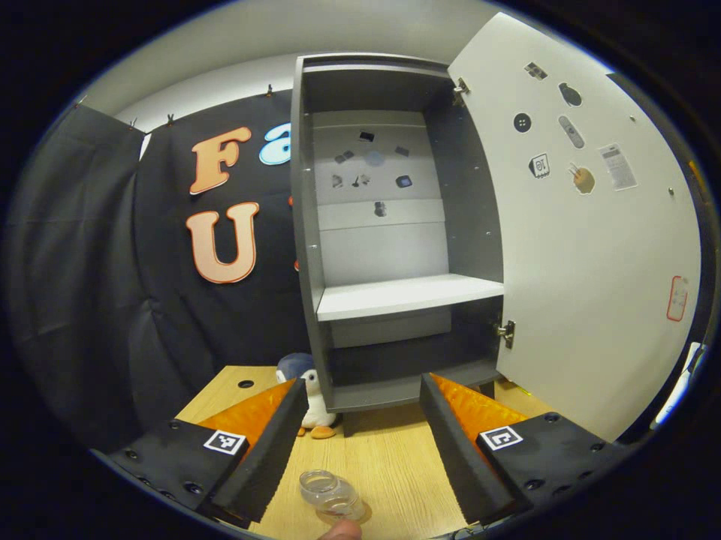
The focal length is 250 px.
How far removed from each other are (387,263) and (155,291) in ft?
3.023

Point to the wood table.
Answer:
(397, 457)

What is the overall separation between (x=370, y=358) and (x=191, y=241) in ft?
2.659

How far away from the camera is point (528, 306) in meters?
0.324

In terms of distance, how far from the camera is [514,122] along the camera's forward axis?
26.8 cm

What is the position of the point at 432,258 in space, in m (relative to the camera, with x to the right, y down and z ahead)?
(0.208, -0.038, 0.665)

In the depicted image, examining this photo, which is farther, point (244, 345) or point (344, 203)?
point (244, 345)

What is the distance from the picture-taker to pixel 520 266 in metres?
0.344

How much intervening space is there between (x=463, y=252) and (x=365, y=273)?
0.885 ft

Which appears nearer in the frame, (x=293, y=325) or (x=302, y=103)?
(x=302, y=103)

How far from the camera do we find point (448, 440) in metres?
0.077

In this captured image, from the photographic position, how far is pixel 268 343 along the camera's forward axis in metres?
0.830

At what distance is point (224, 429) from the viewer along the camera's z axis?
72 millimetres

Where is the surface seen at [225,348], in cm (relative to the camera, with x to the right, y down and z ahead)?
(-54.4, 35.9, 81.3)

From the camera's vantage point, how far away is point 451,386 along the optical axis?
121 mm

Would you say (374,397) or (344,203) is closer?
(374,397)

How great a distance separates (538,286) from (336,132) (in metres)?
0.698

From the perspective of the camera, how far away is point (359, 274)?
2.133 feet
